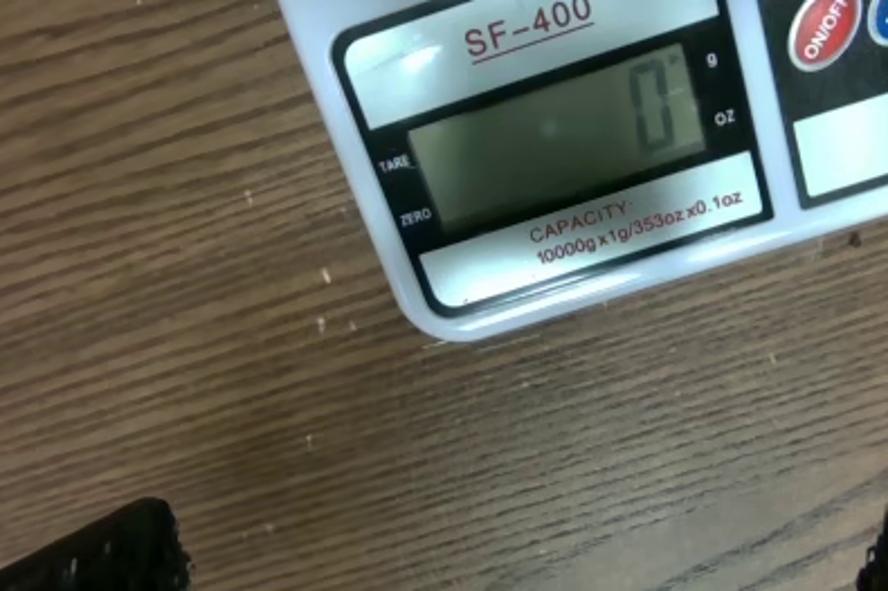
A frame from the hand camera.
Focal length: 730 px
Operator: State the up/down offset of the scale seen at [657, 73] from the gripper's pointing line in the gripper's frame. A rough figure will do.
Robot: up by 5 centimeters
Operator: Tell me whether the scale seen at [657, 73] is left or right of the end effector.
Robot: right
